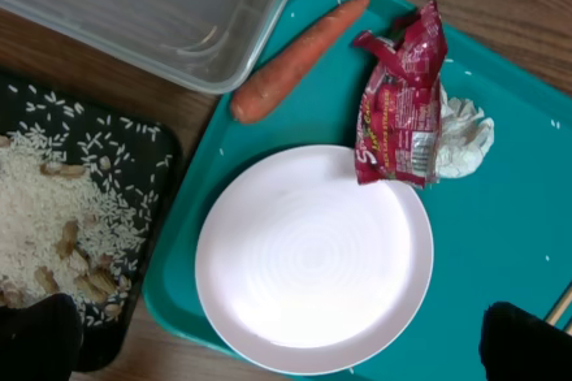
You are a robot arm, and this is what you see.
**From the camera's perspective, does the hand sit right or left of the teal tray near (x=524, y=215)?**
left

**I'm trying to figure out the layout here. Is the carrot on the left or the right of the teal tray near (x=524, y=215) in the photo?**
left

**As seen in the frame, should the carrot be carried up or down to reach the teal tray near (x=524, y=215)?**
down

